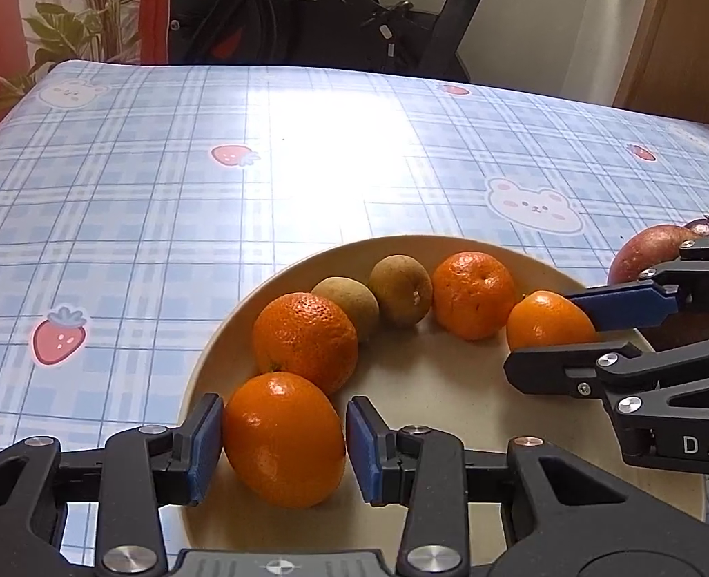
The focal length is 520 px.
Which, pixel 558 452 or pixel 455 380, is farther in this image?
pixel 455 380

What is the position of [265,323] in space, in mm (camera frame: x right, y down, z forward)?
(-30, 12, 171)

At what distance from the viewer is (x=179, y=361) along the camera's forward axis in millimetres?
195

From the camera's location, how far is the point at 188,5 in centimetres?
98.7

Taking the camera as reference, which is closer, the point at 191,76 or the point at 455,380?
the point at 455,380

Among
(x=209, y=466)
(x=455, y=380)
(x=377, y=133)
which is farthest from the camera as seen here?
(x=377, y=133)

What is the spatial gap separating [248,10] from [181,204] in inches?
36.22

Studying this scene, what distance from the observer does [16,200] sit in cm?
24.9

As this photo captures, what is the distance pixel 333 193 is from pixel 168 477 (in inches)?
8.50

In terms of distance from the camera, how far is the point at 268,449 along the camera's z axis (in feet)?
0.45

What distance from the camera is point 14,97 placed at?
25.06 inches

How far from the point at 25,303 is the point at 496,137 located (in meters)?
0.33

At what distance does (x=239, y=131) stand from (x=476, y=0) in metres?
0.77

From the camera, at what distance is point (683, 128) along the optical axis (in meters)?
0.48

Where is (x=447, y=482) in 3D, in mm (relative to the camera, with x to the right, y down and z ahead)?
(17, 33, 84)

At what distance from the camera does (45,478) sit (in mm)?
72

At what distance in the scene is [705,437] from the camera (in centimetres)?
10.4

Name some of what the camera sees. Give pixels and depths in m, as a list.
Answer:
- beige plate (438, 397): 0.198 m
- orange (284, 440): 0.137 m
- checked table (154, 204): 0.260 m
